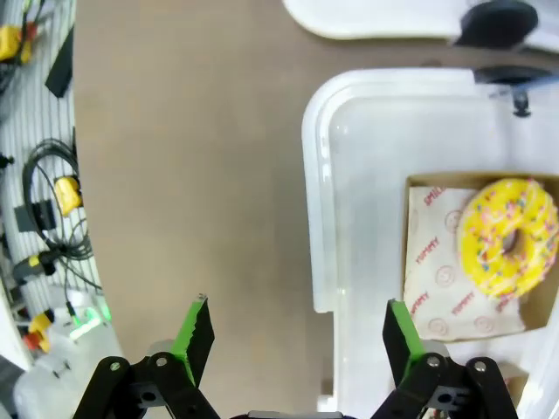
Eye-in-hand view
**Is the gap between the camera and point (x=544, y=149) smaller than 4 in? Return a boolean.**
False

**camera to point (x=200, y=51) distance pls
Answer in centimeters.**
24.2 cm

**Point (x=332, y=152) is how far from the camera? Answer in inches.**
8.6 in

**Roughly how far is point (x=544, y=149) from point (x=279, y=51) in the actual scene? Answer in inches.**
9.1 in

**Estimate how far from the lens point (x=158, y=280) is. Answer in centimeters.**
30.5 cm

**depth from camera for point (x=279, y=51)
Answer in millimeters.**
228 mm

